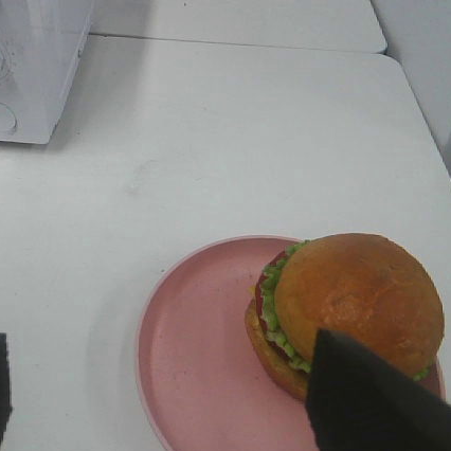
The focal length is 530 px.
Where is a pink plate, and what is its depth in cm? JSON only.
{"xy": [191, 360], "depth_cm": 38.3}
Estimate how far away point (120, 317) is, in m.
0.414
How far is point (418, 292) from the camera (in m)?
0.303
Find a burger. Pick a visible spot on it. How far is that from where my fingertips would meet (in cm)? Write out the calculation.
Where the fingertips would meet: pixel (159, 370), depth ~ 12.0 cm
Burger: pixel (347, 308), depth ~ 30.3 cm
Ahead = object depth - fingertip depth = 30.3 - 12.0 = 18.3 cm
Right of the fingertips ~ 10.7 cm
Down from the fingertips ~ 1.2 cm
Straight-line distance = sqrt(ahead**2 + right**2 + down**2) = sqrt(18.3**2 + 10.7**2 + 1.2**2) = 21.2 cm
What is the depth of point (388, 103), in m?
0.621
